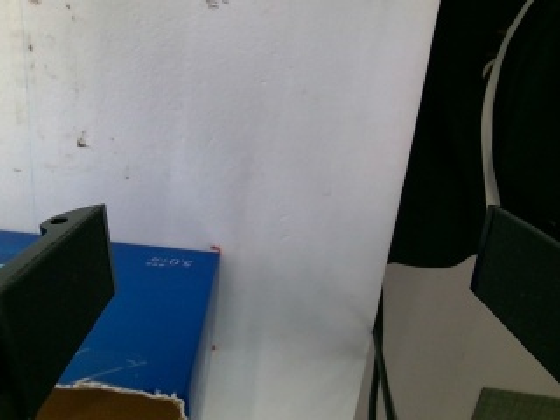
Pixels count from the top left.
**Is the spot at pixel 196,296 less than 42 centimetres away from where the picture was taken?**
Yes.

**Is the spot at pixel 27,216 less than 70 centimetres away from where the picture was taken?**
Yes.

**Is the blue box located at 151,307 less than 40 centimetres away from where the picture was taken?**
Yes.

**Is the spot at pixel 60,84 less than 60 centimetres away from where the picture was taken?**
Yes.

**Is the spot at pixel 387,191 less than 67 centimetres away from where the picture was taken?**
Yes.

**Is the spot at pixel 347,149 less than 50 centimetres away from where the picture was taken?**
Yes.

